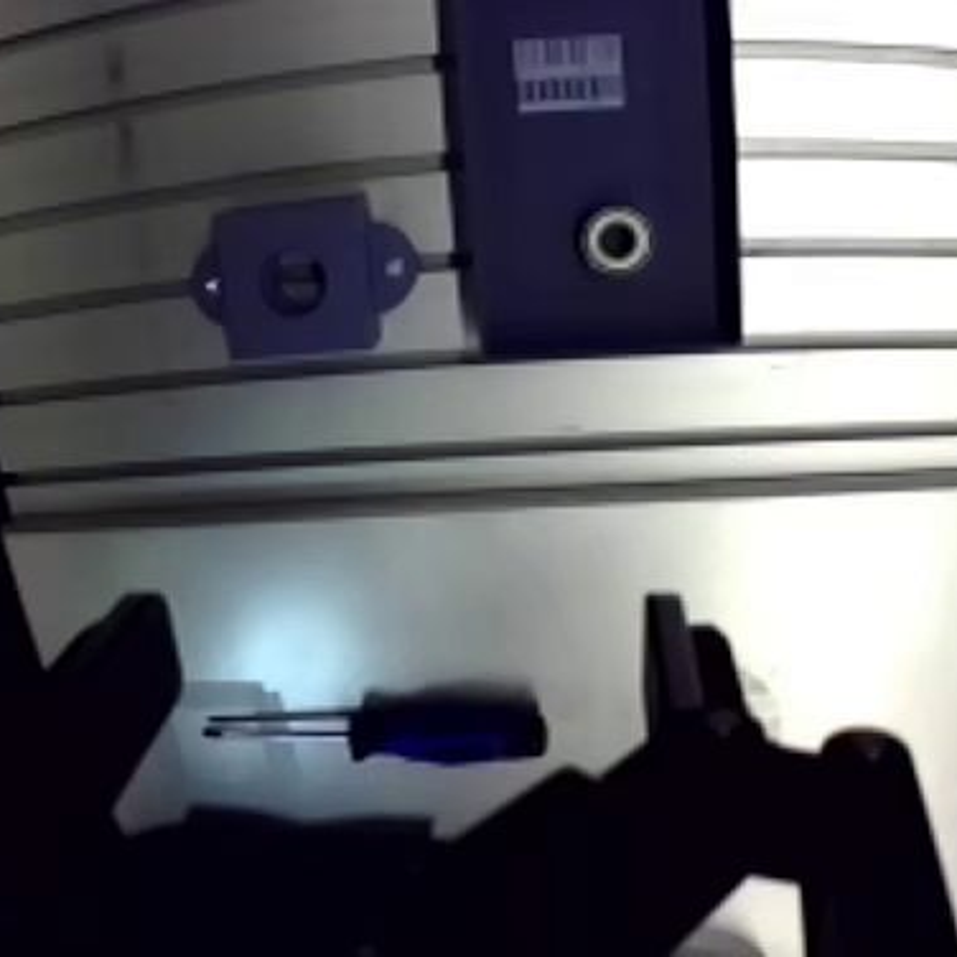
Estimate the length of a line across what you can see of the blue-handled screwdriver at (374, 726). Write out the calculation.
True size ≈ 3.9 cm
Edges: (374, 691), (374, 757)
Size in the image = 757 - 691 = 66 px
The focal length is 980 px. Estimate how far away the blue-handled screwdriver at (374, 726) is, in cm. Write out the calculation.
Distance = focal length * true size / size in the image = 980 * 3.9 / 66 = 57.9 cm
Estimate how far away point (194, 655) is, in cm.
54.5
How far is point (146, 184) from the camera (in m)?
0.45
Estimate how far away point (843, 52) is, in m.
0.43
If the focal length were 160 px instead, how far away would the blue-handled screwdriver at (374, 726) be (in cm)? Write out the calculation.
Distance = focal length * true size / size in the image = 160 * 3.9 / 66 = 9.5 cm
